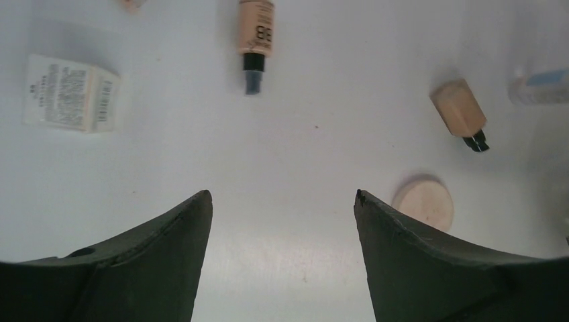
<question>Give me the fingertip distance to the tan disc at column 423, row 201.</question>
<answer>Distance is 29.3 centimetres.</answer>
